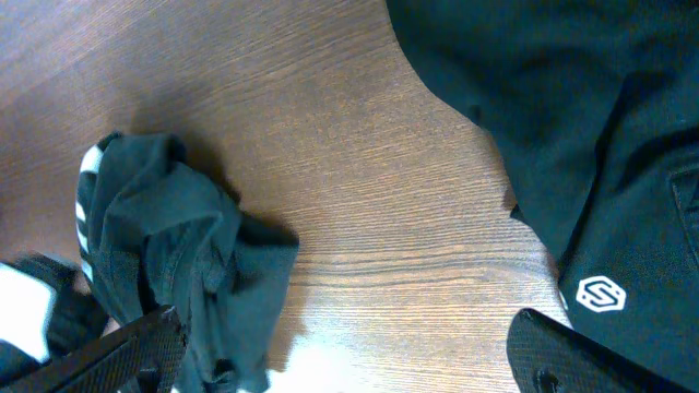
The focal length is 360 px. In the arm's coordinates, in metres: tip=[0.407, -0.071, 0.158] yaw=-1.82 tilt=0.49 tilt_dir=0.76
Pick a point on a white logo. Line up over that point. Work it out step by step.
White logo: pixel (601, 295)
Where the gripper would land: (446, 208)
Gap right in the image: about 0.091 m
Gap up in the image: about -0.037 m
Image right, in the arm's axes = (cos(yaw), sin(yaw)) = (cos(-1.82), sin(-1.82)) = (-0.247, -0.969)
Image up, in the arm's axes = (-sin(yaw), cos(yaw)) = (0.969, -0.247)
Move = gap right * image right + gap up * image up = 0.091 * (-0.247, -0.969) + (-0.037) * (0.969, -0.247) = (-0.058, -0.079) m
New position = tip + move = (0.407, -0.071) + (-0.058, -0.079) = (0.349, -0.150) m
Length of the move = sqrt((-0.058)^2 + (-0.079)^2) = 0.098 m
Already lined up (within 0.02 m)? 0.098 >= 0.02, so no
